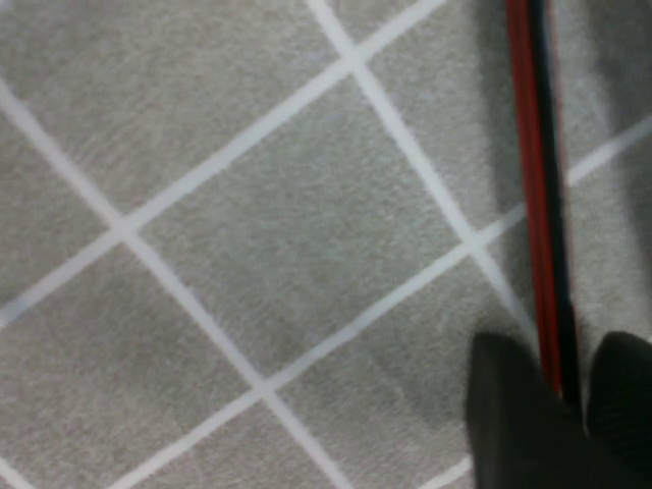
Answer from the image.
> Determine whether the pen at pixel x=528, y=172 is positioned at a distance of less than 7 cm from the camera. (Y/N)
N
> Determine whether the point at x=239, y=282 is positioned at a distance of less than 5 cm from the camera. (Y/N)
N
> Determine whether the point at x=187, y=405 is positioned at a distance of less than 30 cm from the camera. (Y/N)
Y
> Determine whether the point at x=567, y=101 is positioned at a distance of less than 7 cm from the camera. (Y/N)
N
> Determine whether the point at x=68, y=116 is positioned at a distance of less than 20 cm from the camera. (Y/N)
Y
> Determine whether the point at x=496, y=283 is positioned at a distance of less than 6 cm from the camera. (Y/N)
N
